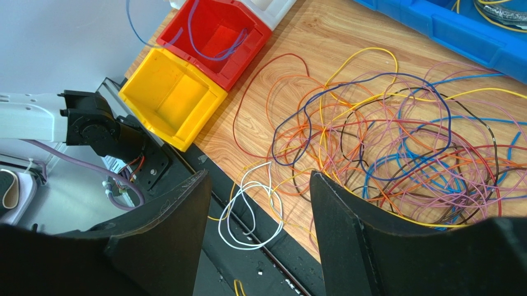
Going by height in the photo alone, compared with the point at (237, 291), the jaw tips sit higher.
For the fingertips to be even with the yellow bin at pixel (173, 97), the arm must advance 33 centimeters.
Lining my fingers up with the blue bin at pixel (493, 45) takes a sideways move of 21 centimeters right.
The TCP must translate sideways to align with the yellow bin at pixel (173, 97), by 18 centimeters left.
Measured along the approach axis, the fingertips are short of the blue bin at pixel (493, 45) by 14 centimeters.
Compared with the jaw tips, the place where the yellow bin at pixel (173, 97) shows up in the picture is higher.
